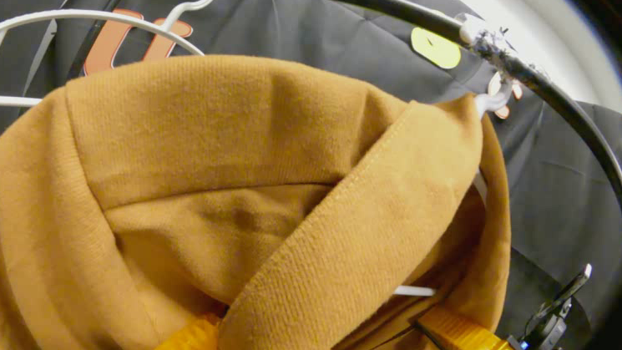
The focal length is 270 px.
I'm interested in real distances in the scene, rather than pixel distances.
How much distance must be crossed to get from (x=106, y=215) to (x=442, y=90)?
2.931 ft

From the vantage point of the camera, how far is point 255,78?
8.4cm

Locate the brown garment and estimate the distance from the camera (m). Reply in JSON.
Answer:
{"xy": [211, 168], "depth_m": 0.089}

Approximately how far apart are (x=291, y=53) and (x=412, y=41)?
370 mm

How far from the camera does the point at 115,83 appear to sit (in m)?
0.068

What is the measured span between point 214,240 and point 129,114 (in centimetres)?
6.0

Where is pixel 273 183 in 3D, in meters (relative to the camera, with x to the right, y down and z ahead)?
(-0.014, 0.003, 0.097)

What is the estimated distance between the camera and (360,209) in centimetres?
8.1

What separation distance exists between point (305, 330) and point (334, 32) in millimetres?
731

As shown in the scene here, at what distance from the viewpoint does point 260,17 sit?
571 mm

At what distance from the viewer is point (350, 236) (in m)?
0.077

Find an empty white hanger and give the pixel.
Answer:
[46,16]

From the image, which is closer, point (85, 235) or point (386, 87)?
point (85, 235)

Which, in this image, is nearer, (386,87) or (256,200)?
(256,200)

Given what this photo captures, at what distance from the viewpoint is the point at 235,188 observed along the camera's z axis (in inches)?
3.69

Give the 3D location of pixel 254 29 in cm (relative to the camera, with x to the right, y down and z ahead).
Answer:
(-11.6, -42.1, 57.8)

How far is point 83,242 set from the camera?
66 mm

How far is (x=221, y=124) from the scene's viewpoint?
0.085 meters

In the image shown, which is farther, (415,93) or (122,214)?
(415,93)

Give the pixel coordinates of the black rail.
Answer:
(378,0)
